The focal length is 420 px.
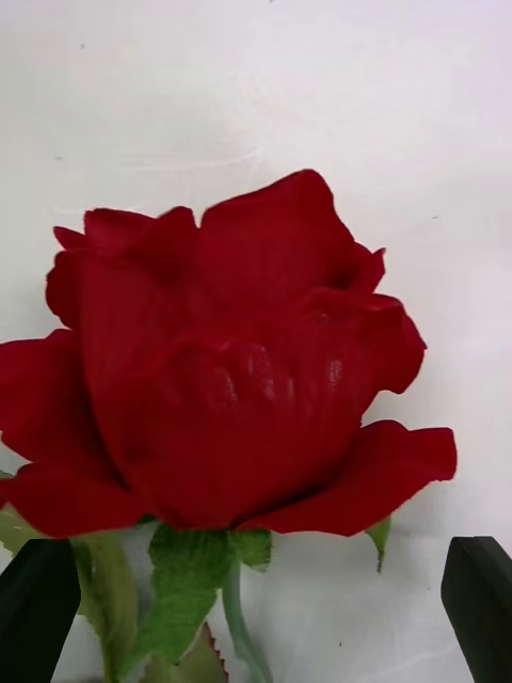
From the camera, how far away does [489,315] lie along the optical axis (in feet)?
0.392

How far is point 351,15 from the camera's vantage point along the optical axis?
0.420 feet

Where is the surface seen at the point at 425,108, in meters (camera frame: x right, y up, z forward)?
(0.052, 0.071, 0.125)

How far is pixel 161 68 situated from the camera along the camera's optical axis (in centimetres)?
13.0

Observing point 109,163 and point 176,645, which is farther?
point 109,163

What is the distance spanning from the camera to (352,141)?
4.92 inches

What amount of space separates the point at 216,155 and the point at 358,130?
0.044m

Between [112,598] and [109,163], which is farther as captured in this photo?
[109,163]

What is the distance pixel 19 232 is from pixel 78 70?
0.054 metres

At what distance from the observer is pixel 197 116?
128 mm

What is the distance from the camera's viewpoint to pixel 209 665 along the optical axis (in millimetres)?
113

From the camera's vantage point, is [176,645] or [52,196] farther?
[52,196]

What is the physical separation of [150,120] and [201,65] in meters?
0.023

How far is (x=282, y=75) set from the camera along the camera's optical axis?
128mm

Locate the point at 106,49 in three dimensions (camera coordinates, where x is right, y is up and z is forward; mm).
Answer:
(-46, 93, 131)

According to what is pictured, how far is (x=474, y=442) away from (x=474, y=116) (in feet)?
0.315

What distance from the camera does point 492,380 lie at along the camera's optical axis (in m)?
0.118

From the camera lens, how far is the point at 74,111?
130 mm

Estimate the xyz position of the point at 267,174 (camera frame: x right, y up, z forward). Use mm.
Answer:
(5, 51, 126)

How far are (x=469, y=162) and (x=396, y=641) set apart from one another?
0.453 feet
